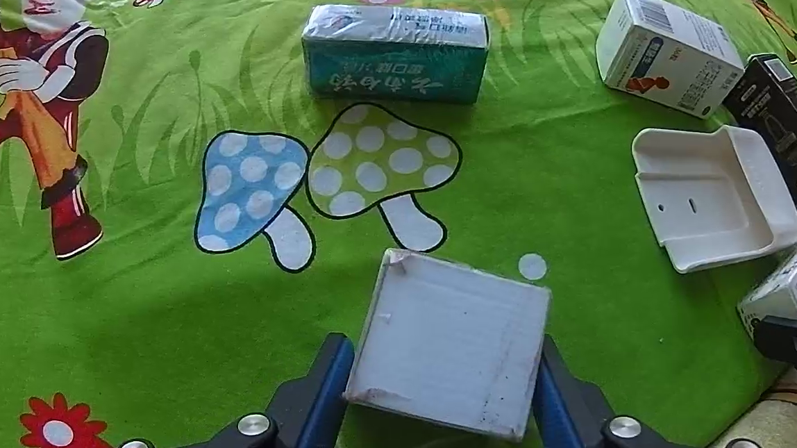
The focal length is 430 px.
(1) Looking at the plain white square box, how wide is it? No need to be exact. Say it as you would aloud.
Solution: forty-five millimetres
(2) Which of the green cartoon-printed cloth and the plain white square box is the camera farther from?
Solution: the green cartoon-printed cloth
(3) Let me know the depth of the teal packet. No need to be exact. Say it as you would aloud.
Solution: one hundred forty-nine millimetres
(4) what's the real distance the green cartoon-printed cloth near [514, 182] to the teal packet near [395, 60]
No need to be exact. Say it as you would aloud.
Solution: sixty-four millimetres
